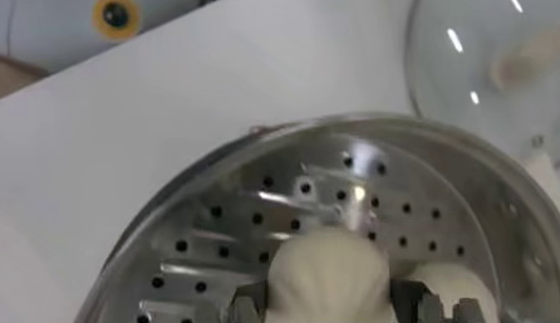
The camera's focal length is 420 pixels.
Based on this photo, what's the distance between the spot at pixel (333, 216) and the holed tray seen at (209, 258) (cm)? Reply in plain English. Just about 8.2 centimetres.
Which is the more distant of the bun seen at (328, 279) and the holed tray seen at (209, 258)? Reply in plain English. The holed tray is more distant.
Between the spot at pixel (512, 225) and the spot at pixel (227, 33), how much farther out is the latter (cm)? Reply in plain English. Just about 14.4 centimetres.
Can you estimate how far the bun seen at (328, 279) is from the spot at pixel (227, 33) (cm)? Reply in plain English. The distance is about 27.0 centimetres.
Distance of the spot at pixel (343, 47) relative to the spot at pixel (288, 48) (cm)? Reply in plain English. The distance is about 5.8 centimetres.
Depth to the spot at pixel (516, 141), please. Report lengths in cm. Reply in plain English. I'd say 47.4 centimetres.
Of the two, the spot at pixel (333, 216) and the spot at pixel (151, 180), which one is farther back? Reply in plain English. The spot at pixel (151, 180) is further away.
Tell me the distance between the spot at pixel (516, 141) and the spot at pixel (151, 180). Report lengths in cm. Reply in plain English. About 40.9 centimetres, straight-line.
